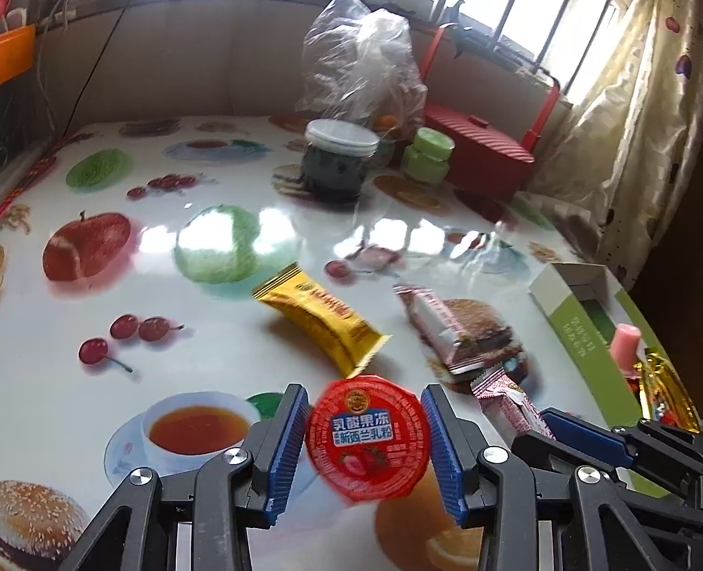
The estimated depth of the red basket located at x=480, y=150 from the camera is 38.3 centimetres.
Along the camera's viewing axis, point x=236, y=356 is 16.8 centimetres out.
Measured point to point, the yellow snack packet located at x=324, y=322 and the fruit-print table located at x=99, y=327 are 14.0 centimetres apart.
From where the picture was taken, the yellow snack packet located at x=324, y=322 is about 17.5 centimetres away.
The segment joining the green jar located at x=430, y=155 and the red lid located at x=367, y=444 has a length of 34.3 centimetres.
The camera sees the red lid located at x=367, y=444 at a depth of 9.9 centimetres.
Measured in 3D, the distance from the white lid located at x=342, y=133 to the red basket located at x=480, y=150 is 20.7 centimetres.
